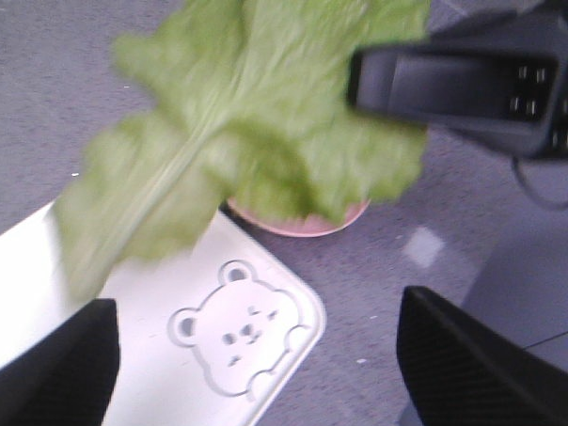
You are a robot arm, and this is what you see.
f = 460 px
State the distance between the gripper fingertips and the lettuce leaf located at [251, 122].
Answer: Around 8.8 centimetres
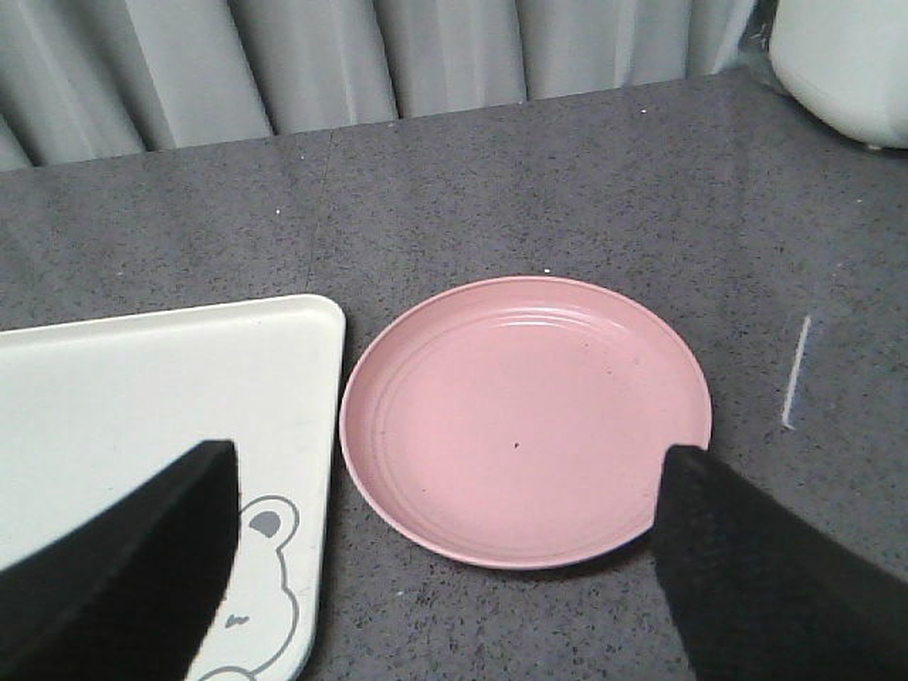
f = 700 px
State the distance between the gripper fingertips and the pink plate located at [512, 414].
Answer: Around 28.9 centimetres
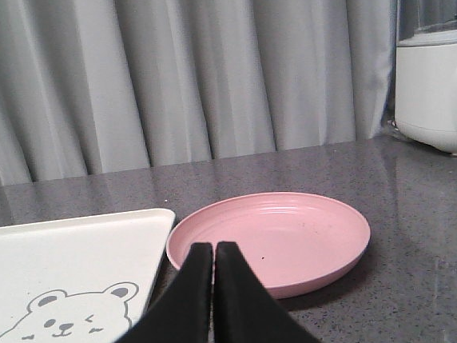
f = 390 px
State the distance between the gripper fingertips and the pink plate located at [299, 240].
Answer: Around 31.3 centimetres
